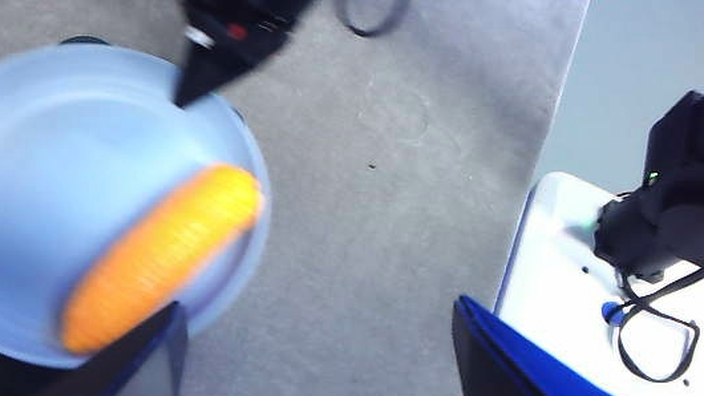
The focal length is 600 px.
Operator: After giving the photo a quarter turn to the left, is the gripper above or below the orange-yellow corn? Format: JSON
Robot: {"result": "above"}
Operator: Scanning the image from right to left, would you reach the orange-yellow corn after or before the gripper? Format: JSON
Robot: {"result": "after"}
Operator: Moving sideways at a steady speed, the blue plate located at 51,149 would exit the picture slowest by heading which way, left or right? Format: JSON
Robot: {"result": "right"}
